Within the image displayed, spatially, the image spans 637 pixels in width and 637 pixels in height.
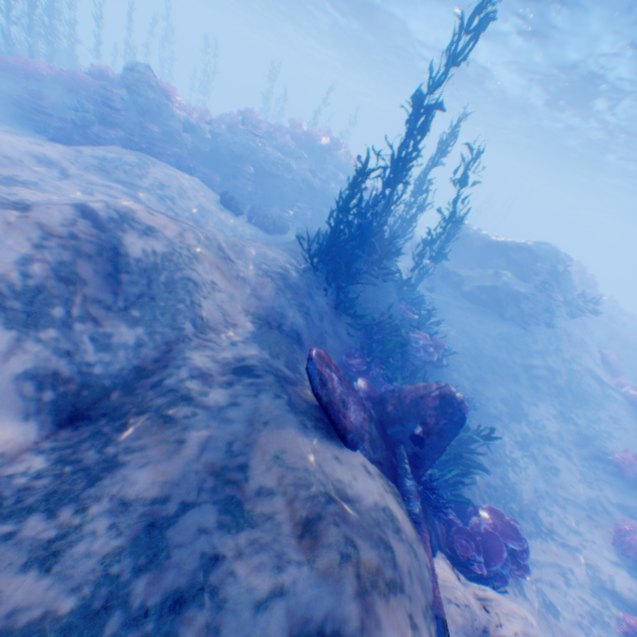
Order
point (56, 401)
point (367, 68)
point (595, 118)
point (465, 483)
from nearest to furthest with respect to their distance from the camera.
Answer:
1. point (56, 401)
2. point (465, 483)
3. point (595, 118)
4. point (367, 68)

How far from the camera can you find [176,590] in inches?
85.9

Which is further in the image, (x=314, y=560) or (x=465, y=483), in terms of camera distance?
(x=465, y=483)

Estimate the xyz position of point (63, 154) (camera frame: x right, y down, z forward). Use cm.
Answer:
(-761, -489, 958)

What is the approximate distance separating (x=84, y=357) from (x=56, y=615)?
236cm

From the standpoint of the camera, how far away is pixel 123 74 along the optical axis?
540 inches

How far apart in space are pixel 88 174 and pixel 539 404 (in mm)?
17477

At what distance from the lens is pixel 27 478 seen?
9.06 feet

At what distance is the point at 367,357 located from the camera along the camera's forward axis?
8.66 metres

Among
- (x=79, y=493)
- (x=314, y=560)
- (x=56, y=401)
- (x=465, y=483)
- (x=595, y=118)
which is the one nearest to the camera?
(x=314, y=560)

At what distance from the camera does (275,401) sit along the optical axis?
382cm

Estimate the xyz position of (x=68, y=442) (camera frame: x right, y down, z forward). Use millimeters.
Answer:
(-2432, 1205, 3122)

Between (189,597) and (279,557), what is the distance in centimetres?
64

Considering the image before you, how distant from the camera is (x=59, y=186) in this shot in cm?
814

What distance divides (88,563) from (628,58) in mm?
23778

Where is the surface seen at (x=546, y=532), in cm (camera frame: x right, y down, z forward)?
(652, 612, 916)

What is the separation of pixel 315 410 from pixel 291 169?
15733 mm

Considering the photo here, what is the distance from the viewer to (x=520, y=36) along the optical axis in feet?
55.4

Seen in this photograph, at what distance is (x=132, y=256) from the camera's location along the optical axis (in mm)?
4369

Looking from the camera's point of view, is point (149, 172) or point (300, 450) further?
point (149, 172)

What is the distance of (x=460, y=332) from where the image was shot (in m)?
14.2

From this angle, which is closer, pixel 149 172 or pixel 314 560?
pixel 314 560

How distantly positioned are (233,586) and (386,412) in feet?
14.5
